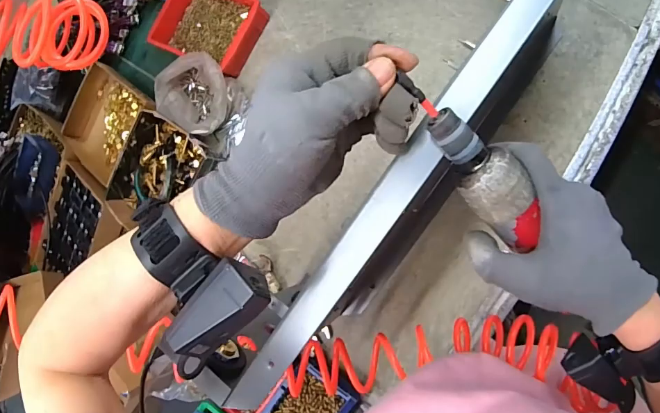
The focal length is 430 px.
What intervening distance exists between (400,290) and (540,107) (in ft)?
1.049

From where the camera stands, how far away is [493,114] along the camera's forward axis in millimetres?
526

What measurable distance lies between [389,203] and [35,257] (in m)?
0.809

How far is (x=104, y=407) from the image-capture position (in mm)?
232

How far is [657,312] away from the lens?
0.685 feet

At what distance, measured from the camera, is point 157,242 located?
23.2 cm

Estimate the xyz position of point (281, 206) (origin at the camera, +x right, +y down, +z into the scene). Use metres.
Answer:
(-0.027, 0.000, 0.243)

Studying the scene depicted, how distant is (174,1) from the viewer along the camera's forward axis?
2.148 ft

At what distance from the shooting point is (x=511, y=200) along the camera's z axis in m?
0.233

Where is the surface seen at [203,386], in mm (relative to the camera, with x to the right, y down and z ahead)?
(-105, 143, 313)

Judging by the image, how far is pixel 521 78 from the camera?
20.30 inches

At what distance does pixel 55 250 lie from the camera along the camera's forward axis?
72.9 cm

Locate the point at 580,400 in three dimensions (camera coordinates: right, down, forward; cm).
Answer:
(22.0, 17.2, 30.3)

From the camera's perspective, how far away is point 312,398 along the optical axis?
58.4 cm

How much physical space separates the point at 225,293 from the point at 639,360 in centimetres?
27.6
